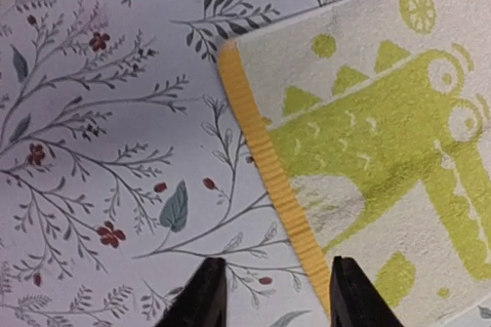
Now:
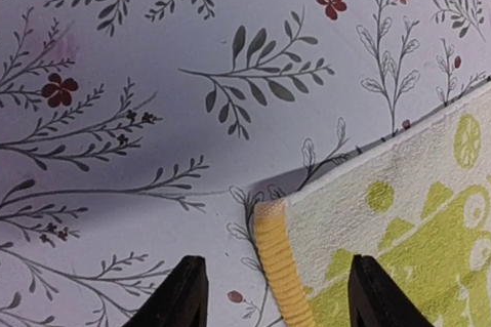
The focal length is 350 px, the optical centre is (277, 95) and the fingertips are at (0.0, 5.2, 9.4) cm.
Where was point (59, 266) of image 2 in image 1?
[92, 154]
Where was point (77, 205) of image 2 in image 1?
[106, 111]
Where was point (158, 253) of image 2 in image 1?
[154, 144]
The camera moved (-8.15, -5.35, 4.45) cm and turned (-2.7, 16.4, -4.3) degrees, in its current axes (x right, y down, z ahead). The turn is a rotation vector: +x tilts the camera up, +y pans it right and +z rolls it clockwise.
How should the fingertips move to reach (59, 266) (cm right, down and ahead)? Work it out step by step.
Match in image 1: (92, 154)
Lens distortion: too large to triangulate
Depth by eye ~ 11.5 cm
Right of the camera ~ -9.1 cm
Down from the camera ~ 7.1 cm
From the fingertips = (right, down, depth) - fingertips = (-9.1, 7.1, 11.5) - (0.0, 5.2, 9.4) = (-9.1, 1.9, 2.1) cm
Would the fingertips close on that exact spot? no
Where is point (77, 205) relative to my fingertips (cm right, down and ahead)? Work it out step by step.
Match in image 1: (106, 111)
Lens distortion: too large to triangulate
Depth by eye ~ 12.1 cm
Right of the camera ~ -8.1 cm
Down from the camera ~ 4.4 cm
From the fingertips = (right, down, depth) - fingertips = (-8.1, 4.4, 12.1) - (0.0, 5.2, 9.4) = (-8.1, -0.8, 2.7) cm
Would the fingertips close on that exact spot? no
